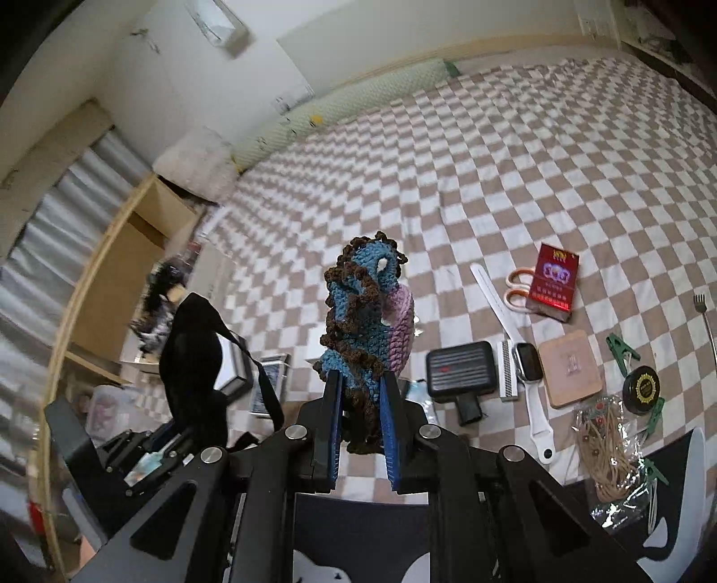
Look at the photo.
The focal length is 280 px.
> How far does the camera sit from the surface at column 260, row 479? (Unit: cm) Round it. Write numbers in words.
six centimetres
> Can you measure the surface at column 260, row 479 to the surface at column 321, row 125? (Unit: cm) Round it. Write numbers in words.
ninety-nine centimetres
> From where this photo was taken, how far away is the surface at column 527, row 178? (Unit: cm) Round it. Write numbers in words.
thirty-five centimetres
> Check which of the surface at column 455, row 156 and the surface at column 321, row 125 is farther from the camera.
the surface at column 321, row 125
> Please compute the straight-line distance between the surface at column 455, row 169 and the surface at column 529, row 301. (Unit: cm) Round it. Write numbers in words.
twenty-nine centimetres
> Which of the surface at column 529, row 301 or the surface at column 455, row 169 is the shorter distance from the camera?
the surface at column 529, row 301
